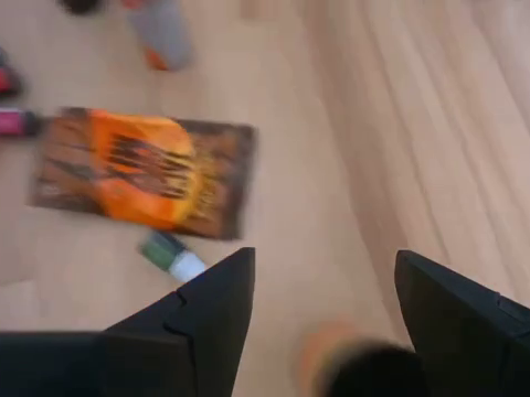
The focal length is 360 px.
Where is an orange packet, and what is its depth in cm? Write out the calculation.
Pixel: (142, 171)
Edges: (134, 221), (152, 117)
Span in the image = sqrt((152 - 134)**2 + (221 - 117)**2) = 106 px
Actual span ~ 7.1 cm
Depth = focal length * actual span / span in the image = 360 * 7.1 / 106 = 24.1 cm
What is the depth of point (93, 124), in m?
0.217
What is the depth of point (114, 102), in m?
0.249
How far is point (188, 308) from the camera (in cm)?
6.8
